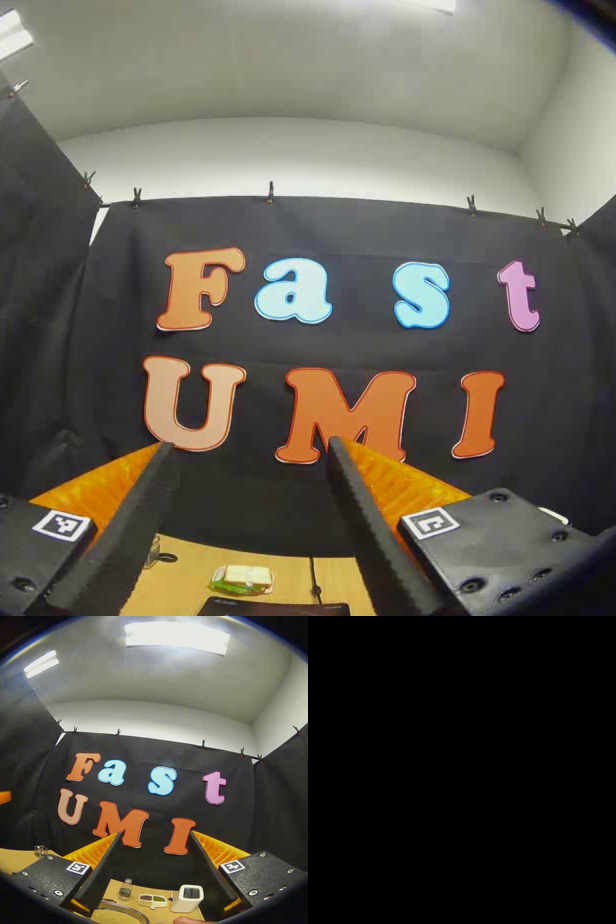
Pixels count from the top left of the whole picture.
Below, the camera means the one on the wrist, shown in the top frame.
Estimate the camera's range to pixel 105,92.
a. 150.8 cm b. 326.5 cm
a
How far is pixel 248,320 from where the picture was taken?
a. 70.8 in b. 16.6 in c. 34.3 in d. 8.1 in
c
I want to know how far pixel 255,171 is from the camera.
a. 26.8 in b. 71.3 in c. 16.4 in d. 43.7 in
b
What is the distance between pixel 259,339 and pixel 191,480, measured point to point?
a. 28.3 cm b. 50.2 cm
b
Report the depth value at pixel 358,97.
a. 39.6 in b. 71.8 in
b
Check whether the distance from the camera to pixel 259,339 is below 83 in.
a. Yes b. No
a
